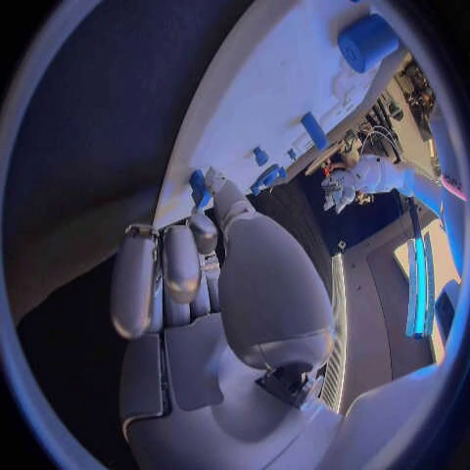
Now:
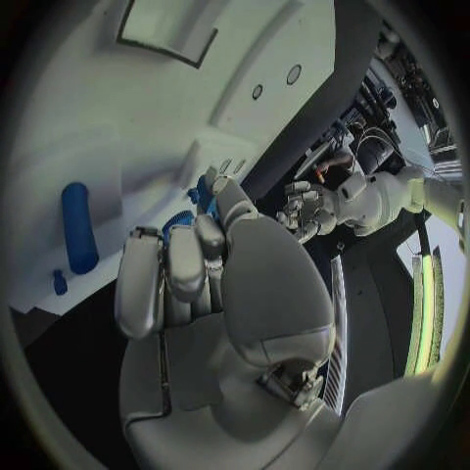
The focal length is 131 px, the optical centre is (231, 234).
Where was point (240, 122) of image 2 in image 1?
[325, 124]
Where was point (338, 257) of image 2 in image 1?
[339, 254]
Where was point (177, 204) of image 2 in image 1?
[281, 157]
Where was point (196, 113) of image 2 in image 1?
[321, 114]
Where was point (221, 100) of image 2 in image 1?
[327, 113]
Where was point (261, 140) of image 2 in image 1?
hidden
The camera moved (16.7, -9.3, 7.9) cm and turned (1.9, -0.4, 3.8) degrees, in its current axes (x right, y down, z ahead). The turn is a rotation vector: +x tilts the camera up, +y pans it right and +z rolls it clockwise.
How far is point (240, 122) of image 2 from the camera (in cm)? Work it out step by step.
Match in image 1: (325, 124)
Lens distortion: too large to triangulate
Estimated depth ≈ 11.0 cm
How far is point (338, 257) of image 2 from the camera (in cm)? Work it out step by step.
Match in image 1: (339, 254)
Lens distortion: too large to triangulate
Estimated depth ≈ 219.8 cm
